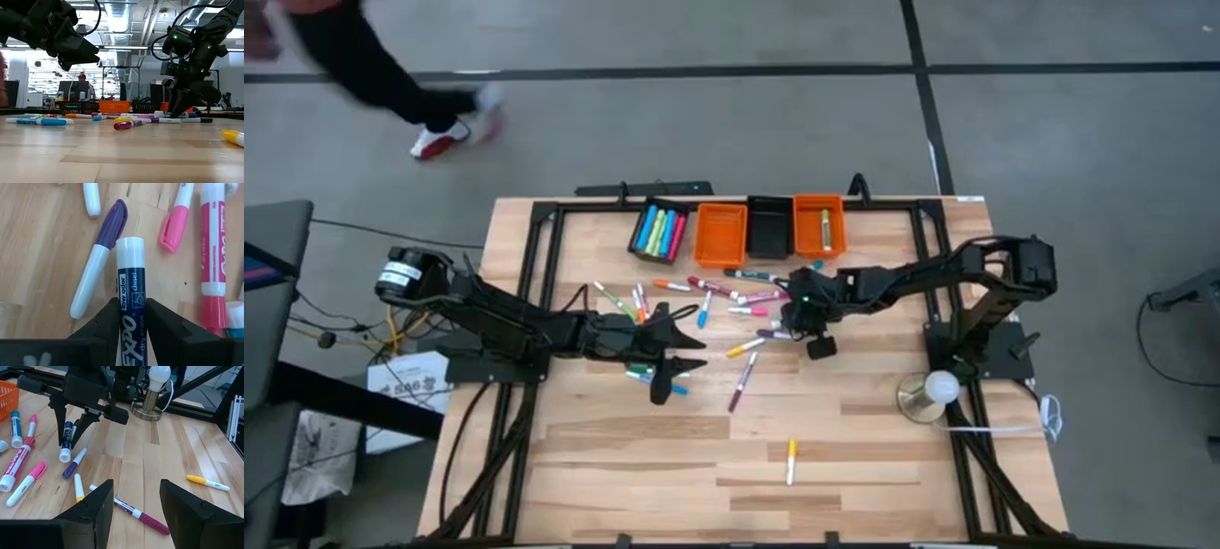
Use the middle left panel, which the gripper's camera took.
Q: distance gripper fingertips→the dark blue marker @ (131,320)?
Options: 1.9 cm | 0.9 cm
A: 1.9 cm
